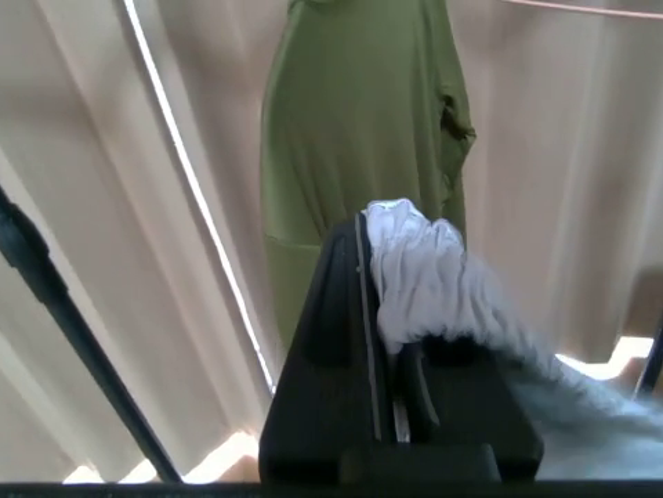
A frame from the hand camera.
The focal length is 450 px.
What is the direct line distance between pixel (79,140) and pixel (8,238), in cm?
It comes to 22.0 cm.
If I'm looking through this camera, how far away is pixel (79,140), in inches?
It's roughly 21.9 in from the lens.
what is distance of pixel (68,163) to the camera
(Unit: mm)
Pixel (68,163) sits about 575 mm away.
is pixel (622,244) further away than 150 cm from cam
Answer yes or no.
no
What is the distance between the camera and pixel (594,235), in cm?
75.3 cm from the camera.
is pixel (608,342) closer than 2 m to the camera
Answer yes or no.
yes
